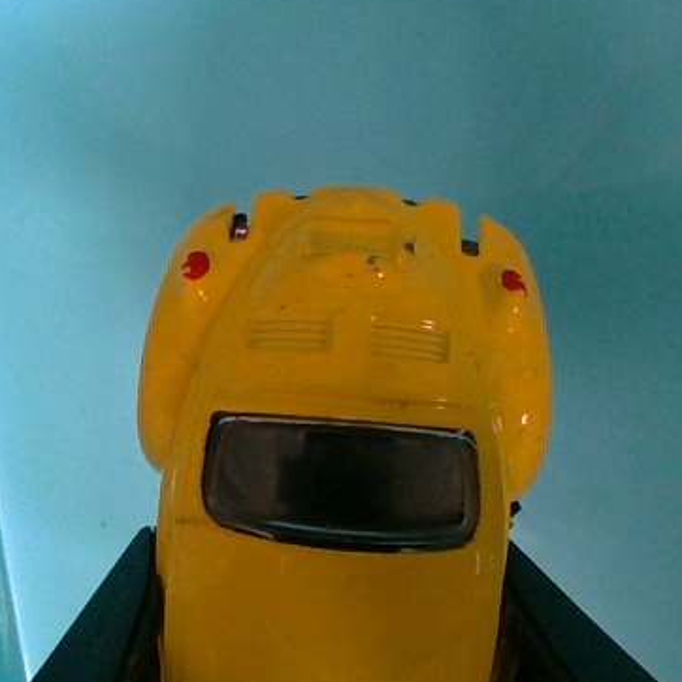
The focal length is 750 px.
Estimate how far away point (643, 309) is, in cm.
15.1
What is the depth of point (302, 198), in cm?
8.7
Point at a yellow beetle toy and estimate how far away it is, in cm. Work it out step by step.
Position in the image: (338, 477)
Endpoints: (161, 501), (515, 501)
Size in the image = 515 - 161 = 354 px
Real size ~ 3.7 cm
Depth = focal length * real size / size in the image = 750 * 3.7 / 354 = 7.8 cm
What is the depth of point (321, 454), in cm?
7.4
